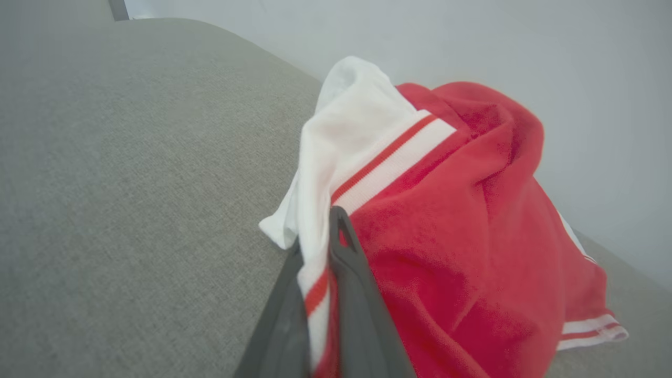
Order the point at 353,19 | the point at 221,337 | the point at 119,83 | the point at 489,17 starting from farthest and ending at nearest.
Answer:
the point at 353,19 > the point at 489,17 > the point at 119,83 > the point at 221,337

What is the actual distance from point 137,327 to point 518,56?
432 mm

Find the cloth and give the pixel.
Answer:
(445, 220)

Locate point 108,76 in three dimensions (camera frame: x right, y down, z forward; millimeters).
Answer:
(-158, -92, 172)

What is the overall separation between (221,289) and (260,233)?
30 millimetres

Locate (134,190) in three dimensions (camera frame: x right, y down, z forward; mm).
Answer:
(-100, -9, 127)

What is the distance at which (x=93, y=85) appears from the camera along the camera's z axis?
16.5cm

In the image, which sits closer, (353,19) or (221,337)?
(221,337)

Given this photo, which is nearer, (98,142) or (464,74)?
(98,142)

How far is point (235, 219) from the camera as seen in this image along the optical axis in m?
0.13

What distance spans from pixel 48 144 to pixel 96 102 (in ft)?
0.13

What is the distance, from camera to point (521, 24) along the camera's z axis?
0.957 feet

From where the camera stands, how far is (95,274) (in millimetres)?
102

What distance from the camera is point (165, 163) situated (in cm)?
13.9

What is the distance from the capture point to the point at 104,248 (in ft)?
0.36

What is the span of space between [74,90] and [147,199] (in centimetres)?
11.2

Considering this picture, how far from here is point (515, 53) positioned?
30.8 cm

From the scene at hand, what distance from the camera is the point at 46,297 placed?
3.72 inches
